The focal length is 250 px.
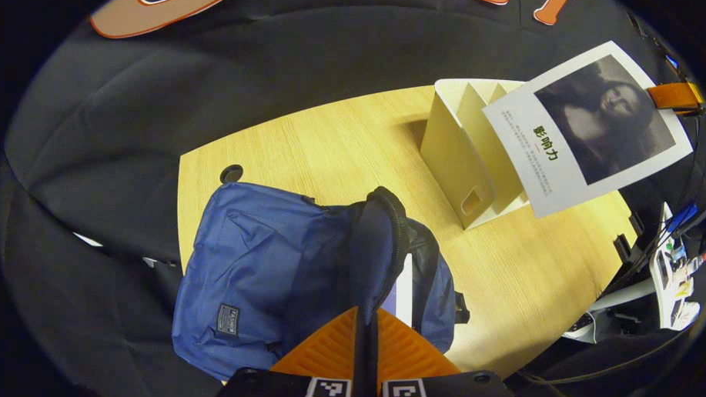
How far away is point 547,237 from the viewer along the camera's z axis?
41.4 cm

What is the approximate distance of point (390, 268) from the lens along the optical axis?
14.1 centimetres

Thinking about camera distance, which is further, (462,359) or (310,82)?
(310,82)

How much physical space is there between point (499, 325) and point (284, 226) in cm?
41.5

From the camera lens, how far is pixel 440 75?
0.606 meters

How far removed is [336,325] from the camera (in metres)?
0.112

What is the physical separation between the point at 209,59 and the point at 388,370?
0.519 m

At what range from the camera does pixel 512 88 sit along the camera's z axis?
40.9cm

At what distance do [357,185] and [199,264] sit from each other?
329 millimetres

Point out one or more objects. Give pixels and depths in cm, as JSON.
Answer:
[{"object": "schoolbag", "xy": [277, 265], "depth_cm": 29.8}]

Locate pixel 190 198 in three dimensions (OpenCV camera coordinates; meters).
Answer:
(-0.375, -0.008, 0.481)

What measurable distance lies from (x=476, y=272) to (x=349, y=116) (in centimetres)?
50.0

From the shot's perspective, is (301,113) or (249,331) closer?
(249,331)

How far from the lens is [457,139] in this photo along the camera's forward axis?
1.198 ft

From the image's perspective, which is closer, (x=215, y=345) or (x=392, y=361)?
(x=392, y=361)

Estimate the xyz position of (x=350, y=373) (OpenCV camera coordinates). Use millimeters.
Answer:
(-2, 76, 72)

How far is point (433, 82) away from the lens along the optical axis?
25.17 inches

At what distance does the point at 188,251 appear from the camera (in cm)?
41.1
